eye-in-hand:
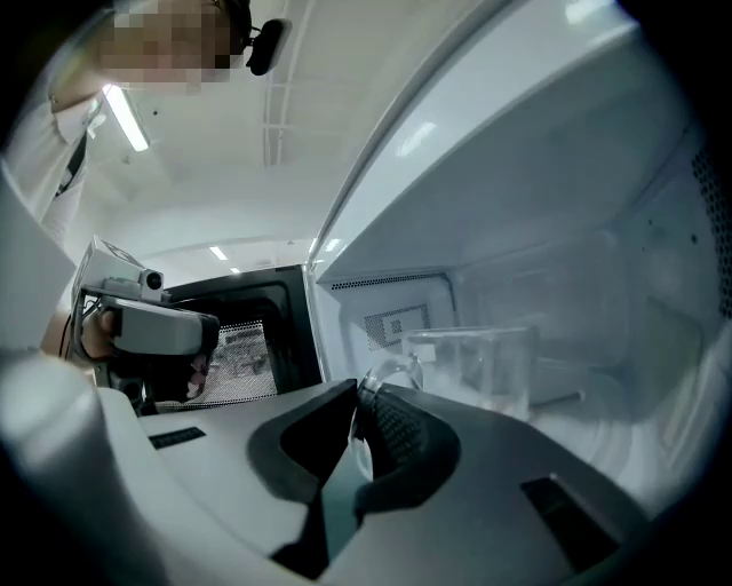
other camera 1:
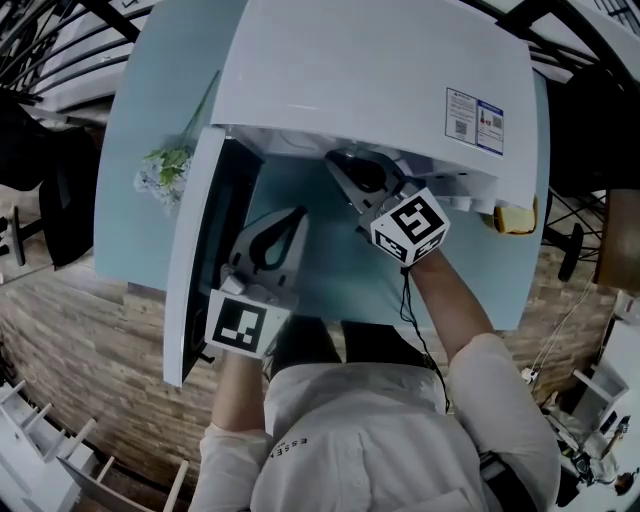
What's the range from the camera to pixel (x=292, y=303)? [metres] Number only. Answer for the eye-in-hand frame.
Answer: 0.204
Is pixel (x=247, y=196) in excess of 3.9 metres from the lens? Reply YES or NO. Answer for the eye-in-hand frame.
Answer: NO.
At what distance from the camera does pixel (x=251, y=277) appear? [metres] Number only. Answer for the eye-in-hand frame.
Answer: 0.183
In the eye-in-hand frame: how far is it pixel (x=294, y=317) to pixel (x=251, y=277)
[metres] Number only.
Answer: 0.071
